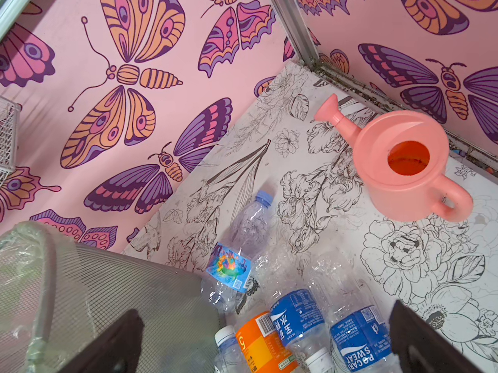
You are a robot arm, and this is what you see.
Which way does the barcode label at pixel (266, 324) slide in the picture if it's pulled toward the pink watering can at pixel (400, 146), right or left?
right
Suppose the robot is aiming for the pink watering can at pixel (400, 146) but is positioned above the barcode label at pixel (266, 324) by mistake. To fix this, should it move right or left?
right
